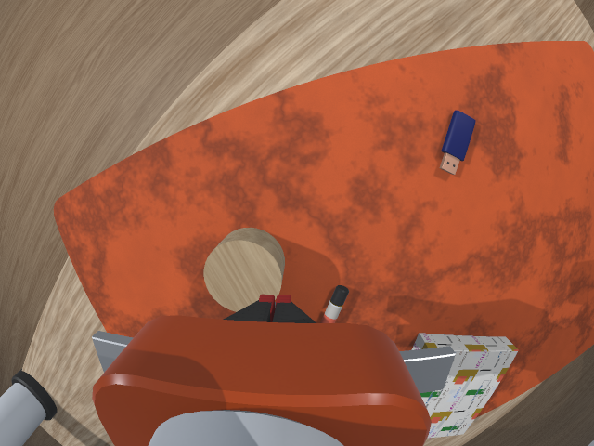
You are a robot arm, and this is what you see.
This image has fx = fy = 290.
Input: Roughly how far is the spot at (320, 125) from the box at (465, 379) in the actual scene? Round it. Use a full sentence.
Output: The direct distance between the spot at (320, 125) and the box at (465, 379) works out to 10 inches.
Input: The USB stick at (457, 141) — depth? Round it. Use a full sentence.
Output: The USB stick at (457, 141) sits 7 inches from the camera.
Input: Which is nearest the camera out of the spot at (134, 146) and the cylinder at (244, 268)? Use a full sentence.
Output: Out of the spot at (134, 146) and the cylinder at (244, 268), closest to the camera is the cylinder at (244, 268).
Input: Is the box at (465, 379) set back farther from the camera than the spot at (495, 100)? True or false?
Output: true
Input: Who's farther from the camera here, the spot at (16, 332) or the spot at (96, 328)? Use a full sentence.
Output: Of the spot at (16, 332) and the spot at (96, 328), the camera is farther from the spot at (16, 332).
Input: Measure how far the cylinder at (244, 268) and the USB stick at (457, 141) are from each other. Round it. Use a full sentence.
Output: The straight-line distance between the cylinder at (244, 268) and the USB stick at (457, 141) is 7 inches.
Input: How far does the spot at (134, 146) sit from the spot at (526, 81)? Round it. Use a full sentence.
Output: Measured in 3D, the distance from the spot at (526, 81) to the spot at (134, 146) is 41 inches.
